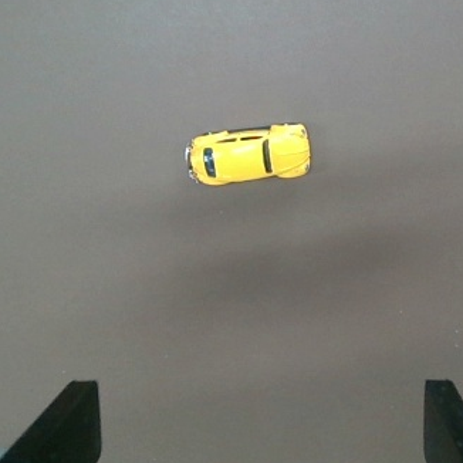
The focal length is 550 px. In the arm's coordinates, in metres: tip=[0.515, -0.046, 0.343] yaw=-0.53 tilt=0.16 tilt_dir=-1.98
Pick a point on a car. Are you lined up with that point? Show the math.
Car: at (247, 154)
Where the gripper would land: (278, 163)
Offset right in the image ≈ -0.026 m
Offset up in the image ≈ 0.009 m
Image right, in the arm's axes = (cos(yaw), sin(yaw)) = (cos(-0.53), sin(-0.53)) = (0.863, -0.506)
Image up, in the arm's axes = (-sin(yaw), cos(yaw)) = (0.506, 0.863)
Move = offset right × image right + offset up × image up = -0.026 × (0.863, -0.506) + 0.009 × (0.506, 0.863) = (-0.018, 0.021) m
Goal = tip + move = (0.515, -0.046) + (-0.018, 0.021) = (0.497, -0.025) m
Distance to move = √((-0.018)² + 0.021²) = 0.028 m
Lined up (within 0.02 m)? 0.028 ≥ 0.02, so no
